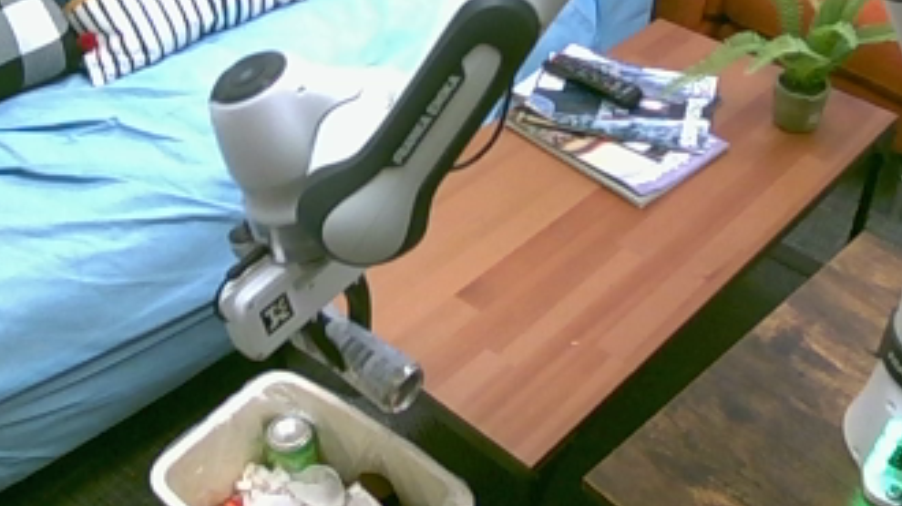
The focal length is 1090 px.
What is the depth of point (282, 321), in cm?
97.3
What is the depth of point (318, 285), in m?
0.993
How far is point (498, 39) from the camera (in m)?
0.760
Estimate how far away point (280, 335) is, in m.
0.976
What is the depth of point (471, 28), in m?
0.754
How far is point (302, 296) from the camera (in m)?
0.981
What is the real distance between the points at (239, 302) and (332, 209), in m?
0.179
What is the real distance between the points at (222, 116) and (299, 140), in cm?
6.4
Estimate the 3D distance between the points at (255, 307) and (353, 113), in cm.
20.8
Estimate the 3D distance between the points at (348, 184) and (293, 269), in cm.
19.2
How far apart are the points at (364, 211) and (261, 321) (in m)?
0.210
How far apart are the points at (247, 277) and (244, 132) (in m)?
0.150
